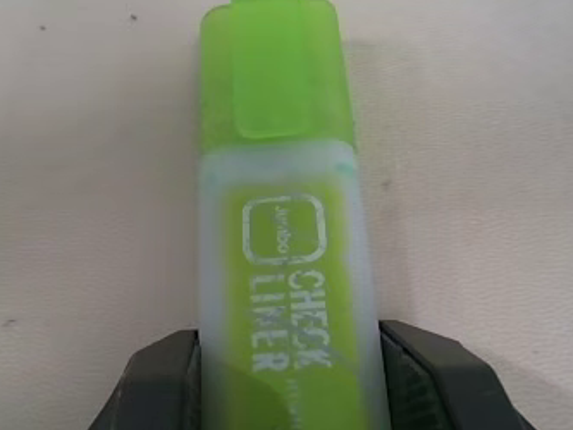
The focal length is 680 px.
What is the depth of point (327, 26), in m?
0.11
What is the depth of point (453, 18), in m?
0.14
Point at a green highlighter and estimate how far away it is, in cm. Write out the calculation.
Pixel: (286, 396)
Opposite edges: (205, 347), (377, 347)
Apparent size = 377 − 205 = 172 px
True size ≈ 2.2 cm
Distance from the camera = focal length × true size ÷ apparent size = 680 × 2.2 ÷ 172 = 8.7 cm
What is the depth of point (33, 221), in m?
0.12
